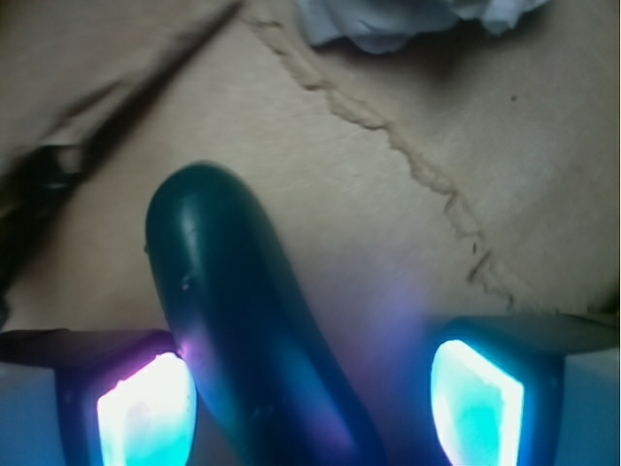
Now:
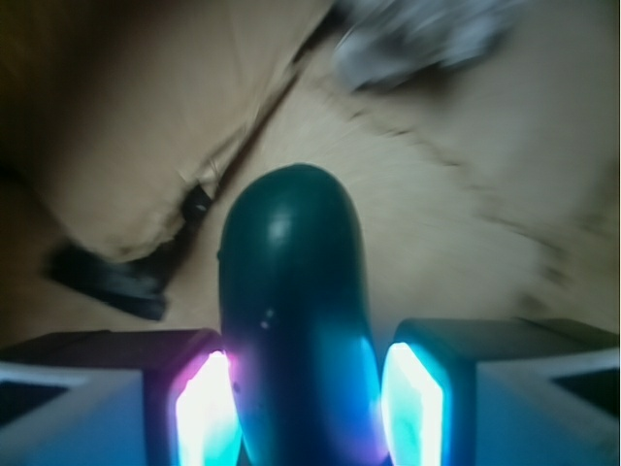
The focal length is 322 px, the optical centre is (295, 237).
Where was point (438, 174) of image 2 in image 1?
[412, 199]
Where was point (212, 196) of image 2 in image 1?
[74, 169]
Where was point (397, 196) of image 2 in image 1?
[348, 220]
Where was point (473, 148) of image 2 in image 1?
[468, 171]
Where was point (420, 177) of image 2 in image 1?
[387, 199]
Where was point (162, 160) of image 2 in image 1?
[21, 105]
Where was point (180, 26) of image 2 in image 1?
out of view
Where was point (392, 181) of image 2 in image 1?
[346, 196]
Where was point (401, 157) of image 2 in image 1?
[364, 165]
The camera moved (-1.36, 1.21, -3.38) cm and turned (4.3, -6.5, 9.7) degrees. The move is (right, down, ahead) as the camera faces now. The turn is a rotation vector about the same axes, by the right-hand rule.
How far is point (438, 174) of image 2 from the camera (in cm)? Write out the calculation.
Match in image 1: (412, 199)
Lens distortion: small
Corrected for the turn = (412, 199) rotated by (-4.3, 6.5, -9.7) degrees = (447, 199)
Parallax in y = 199 − 174 = 25 px
Pixels from centre = 199 − 237 = -38 px
Depth = (focal length × move down − pixels from centre × move ahead) / parallax = (322 × 1.21 − (-38) × (-3.38)) / 25 = (389.62 − 128.44) / 25 = 261.18 / 25 = 10.4 cm
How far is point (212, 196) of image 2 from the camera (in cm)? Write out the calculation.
Match in image 1: (74, 169)
Lens distortion: too large to triangulate
Depth by eye ≈ 10.9 cm
